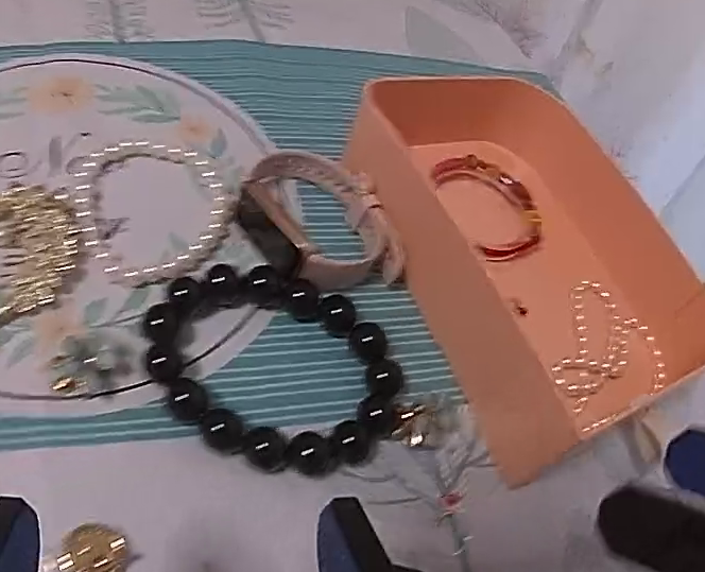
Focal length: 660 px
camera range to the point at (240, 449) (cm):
20.6
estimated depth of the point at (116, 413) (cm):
20.5
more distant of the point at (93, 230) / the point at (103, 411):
point at (93, 230)
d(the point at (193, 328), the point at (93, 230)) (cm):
5.8
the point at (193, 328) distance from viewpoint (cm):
23.5
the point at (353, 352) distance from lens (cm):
24.5
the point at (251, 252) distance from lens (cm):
26.4
